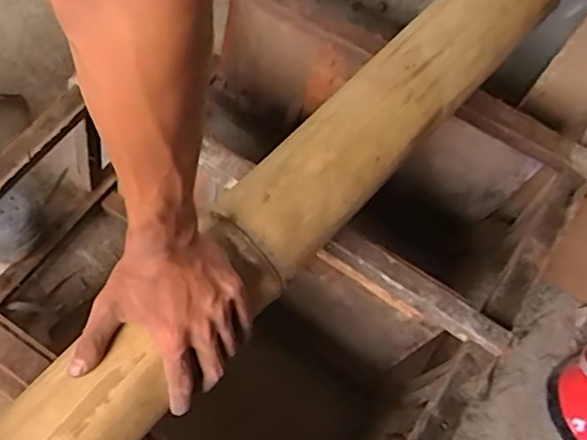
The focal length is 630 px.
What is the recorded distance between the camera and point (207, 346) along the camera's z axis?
0.479m

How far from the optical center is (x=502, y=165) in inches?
34.77

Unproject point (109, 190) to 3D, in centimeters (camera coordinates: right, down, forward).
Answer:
(-27.2, -4.4, 90.5)

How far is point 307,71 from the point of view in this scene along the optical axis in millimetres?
937

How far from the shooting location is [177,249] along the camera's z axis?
474mm

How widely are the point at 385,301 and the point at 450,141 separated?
0.824 feet

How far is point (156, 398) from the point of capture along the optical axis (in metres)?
0.481

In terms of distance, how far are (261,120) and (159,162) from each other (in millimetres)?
697

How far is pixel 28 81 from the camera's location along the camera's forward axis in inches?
40.75

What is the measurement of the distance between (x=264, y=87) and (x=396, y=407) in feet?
1.664

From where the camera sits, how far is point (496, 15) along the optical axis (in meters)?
0.675

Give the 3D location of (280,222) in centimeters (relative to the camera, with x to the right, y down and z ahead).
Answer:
(-1.4, 0.3, 54.6)

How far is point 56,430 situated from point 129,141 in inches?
9.06

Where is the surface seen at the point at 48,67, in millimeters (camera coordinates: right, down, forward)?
(-420, -262, 1049)

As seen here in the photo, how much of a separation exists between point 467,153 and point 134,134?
0.634m

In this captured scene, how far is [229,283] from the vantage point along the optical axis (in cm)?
48.9

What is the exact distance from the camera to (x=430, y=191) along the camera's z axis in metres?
0.998

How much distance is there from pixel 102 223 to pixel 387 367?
459 mm
